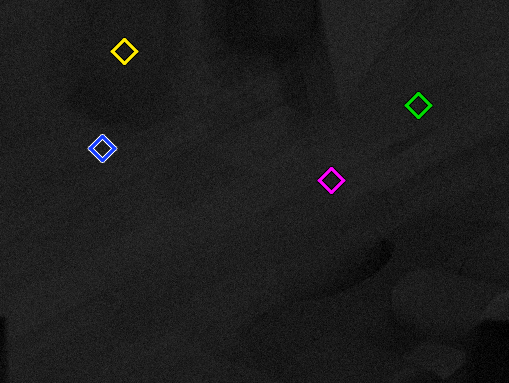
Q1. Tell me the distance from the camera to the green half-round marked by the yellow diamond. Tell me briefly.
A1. 18.4 inches from the camera.

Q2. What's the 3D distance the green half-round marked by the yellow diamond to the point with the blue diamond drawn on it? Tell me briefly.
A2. 2.6 inches or so.

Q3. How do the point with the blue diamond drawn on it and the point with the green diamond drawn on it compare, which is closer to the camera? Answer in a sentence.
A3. It's the point with the blue diamond drawn on it.

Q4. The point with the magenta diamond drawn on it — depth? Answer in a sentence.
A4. It's 22.6 inches away.

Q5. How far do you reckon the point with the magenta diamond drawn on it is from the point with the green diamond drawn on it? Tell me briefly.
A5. About 3.1 inches.

